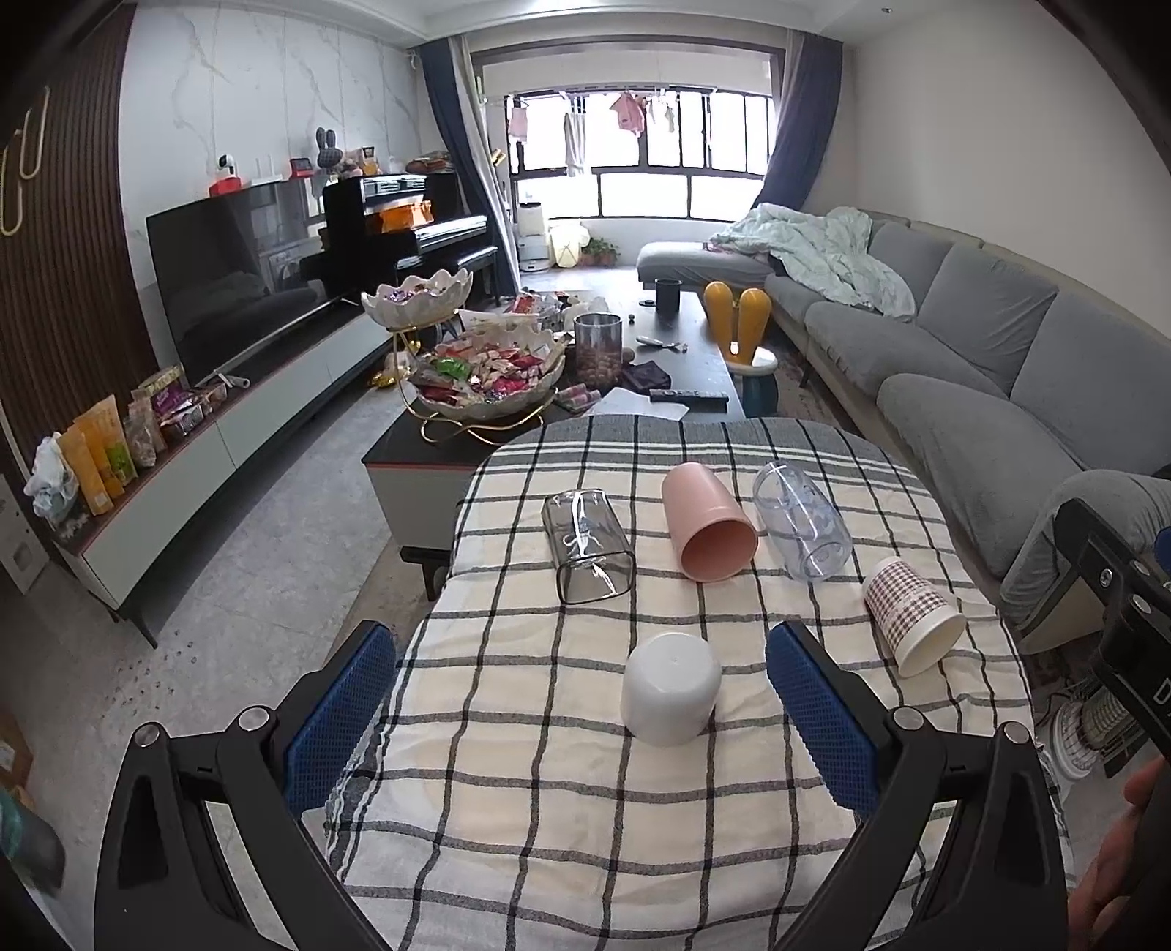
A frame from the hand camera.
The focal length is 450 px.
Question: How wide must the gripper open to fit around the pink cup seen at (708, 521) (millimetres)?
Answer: 67 mm

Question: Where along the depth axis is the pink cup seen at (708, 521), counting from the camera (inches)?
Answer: 14.1 in

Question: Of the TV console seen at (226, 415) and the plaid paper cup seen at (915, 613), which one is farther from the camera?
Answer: The TV console

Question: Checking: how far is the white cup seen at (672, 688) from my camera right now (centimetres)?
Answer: 25.3 cm

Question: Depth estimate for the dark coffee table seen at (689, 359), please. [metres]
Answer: 1.045 m

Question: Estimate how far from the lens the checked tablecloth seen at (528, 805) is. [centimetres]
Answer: 24.7 cm

